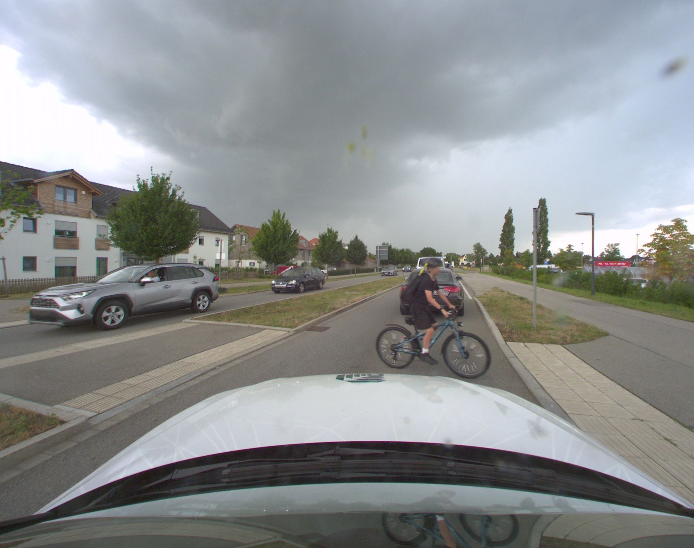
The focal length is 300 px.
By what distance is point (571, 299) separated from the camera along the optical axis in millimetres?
12853

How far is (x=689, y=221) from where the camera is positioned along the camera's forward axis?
15.9m

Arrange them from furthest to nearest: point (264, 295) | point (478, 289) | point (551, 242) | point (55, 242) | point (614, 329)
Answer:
point (551, 242) > point (55, 242) > point (478, 289) > point (264, 295) > point (614, 329)

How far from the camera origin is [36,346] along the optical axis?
6.05m

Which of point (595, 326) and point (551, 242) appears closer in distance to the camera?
point (595, 326)

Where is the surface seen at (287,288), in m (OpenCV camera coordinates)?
(-3.33, 0.79, 16.53)

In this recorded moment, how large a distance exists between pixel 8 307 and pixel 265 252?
15973 mm

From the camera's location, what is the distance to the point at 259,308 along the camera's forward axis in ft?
32.8

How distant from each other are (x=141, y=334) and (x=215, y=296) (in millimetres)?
3790

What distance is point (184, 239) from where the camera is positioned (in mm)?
16698

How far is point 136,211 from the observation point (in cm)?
1563

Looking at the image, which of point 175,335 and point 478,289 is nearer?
point 175,335

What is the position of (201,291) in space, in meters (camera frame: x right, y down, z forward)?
(-4.93, 0.56, 10.20)

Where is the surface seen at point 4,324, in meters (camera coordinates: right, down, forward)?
(-9.44, 1.36, 8.48)

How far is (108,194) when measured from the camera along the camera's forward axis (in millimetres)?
30677

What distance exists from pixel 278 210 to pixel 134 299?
20.9m

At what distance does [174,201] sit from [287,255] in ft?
37.6

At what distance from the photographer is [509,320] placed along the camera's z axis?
23.2 ft

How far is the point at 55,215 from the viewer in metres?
24.1

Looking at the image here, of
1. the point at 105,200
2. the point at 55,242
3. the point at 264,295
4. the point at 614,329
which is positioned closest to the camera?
the point at 614,329

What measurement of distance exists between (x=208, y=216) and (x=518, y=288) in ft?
130

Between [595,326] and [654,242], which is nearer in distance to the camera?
[595,326]

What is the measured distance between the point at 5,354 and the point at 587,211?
19.7m
